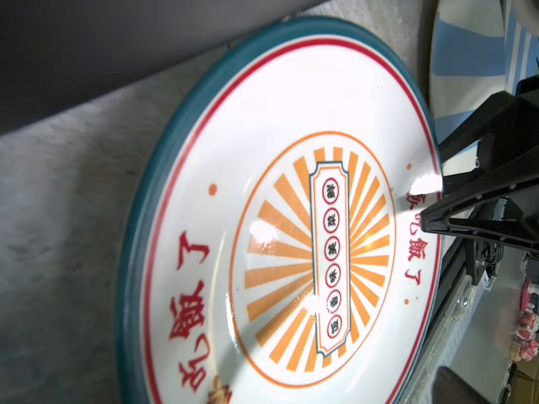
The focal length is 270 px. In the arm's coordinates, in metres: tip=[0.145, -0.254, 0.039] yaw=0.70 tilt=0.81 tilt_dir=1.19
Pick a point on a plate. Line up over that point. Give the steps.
Plate: pixel (280, 237)
Spot straight below the gripper: (264, 344)
Gap right in the image ≈ 0.008 m
Gap up in the image ≈ 0.043 m
Image right, in the arm's axes = (cos(yaw), sin(yaw)) = (cos(0.70), sin(0.70)) = (0.765, 0.644)
Image up, in the arm's axes = (-sin(yaw), cos(yaw)) = (-0.644, 0.765)
Move = gap right * image right + gap up * image up = 0.008 * (0.765, 0.644) + 0.043 * (-0.644, 0.765) = (-0.022, 0.038) m
Target = tip + move = (0.145, -0.254) + (-0.022, 0.038) = (0.123, -0.216) m
Distance to move = sqrt((-0.022)^2 + 0.038^2) = 0.044 m
Already lined up (within 0.02 m)? 0.044 >= 0.02, so no
